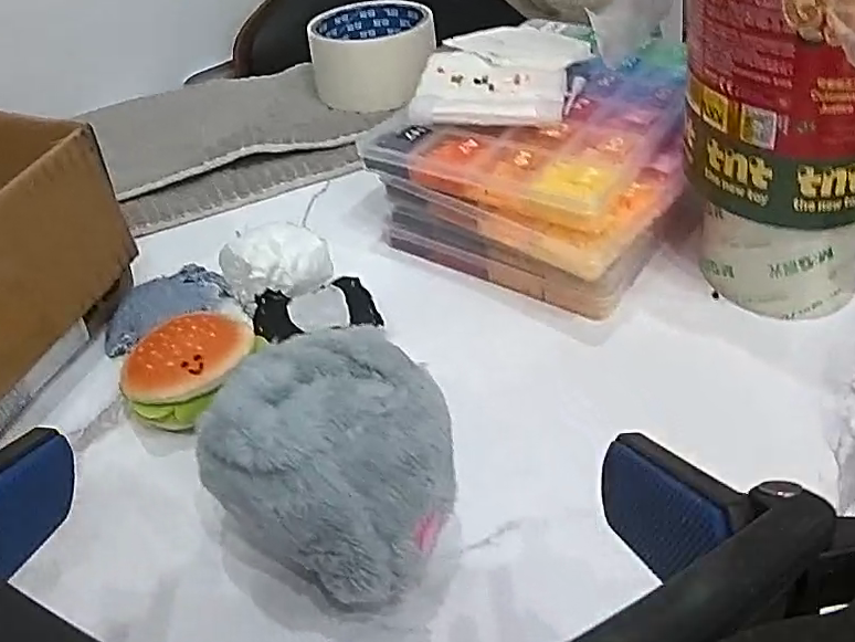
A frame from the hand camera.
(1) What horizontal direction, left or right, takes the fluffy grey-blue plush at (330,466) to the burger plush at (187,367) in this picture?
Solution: left
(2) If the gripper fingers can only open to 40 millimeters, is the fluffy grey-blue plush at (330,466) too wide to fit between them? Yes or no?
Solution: yes
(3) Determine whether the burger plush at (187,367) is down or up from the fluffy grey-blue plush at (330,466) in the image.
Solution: up
